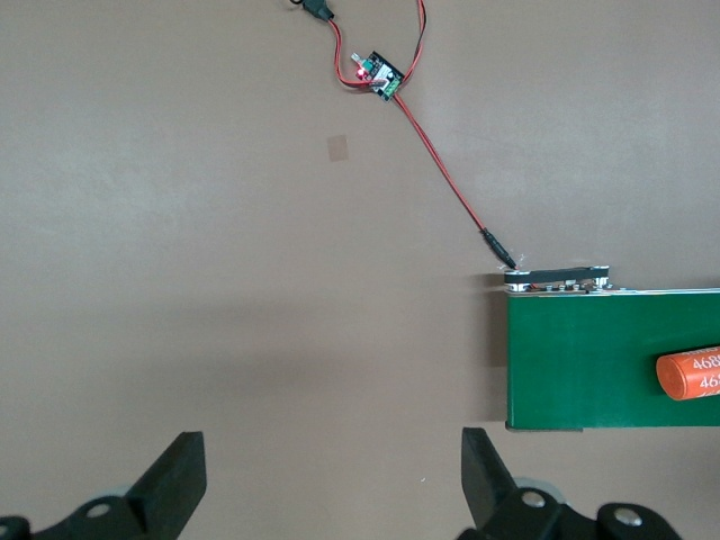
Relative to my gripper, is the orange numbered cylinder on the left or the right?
right
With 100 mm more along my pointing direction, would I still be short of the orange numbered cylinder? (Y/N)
Y
